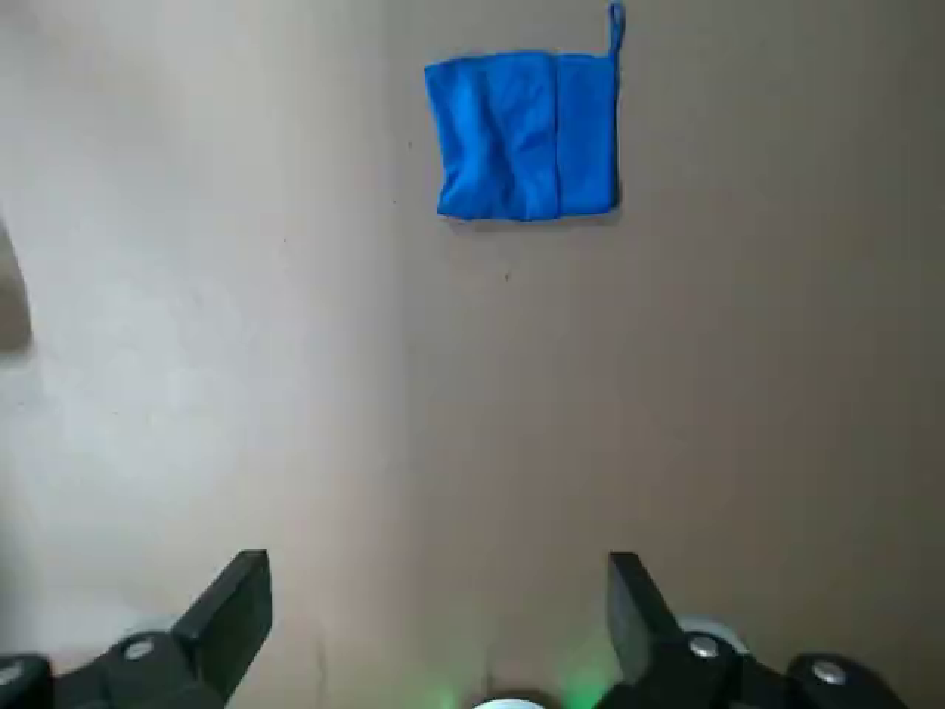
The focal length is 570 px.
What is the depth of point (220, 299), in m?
0.586
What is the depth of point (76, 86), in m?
0.540
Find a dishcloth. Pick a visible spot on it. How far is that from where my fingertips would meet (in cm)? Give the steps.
Where the fingertips would meet: pixel (443, 557), depth ~ 15.6 cm
Dishcloth: pixel (519, 133), depth ~ 53.4 cm
Ahead = object depth - fingertip depth = 53.4 - 15.6 = 37.8 cm
Right of the fingertips ~ 5.0 cm
Down from the fingertips ~ -26.4 cm
Distance = sqrt(ahead**2 + right**2 + down**2) = sqrt(37.8**2 + 5.0**2 + (-26.4)**2) = 46.4 cm
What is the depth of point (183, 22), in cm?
52.5
